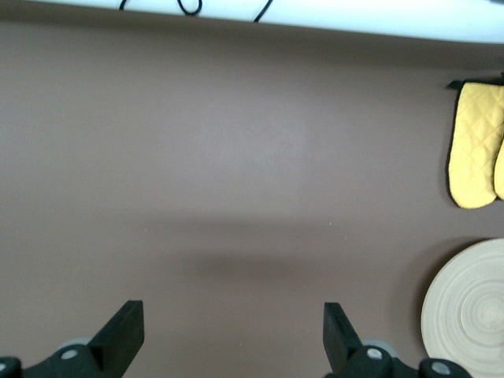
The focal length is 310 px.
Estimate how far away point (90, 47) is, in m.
0.537
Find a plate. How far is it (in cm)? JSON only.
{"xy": [468, 307], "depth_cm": 55.7}
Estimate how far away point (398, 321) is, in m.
0.572
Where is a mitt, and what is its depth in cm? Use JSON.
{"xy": [472, 146], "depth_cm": 54.1}
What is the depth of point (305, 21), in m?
0.533
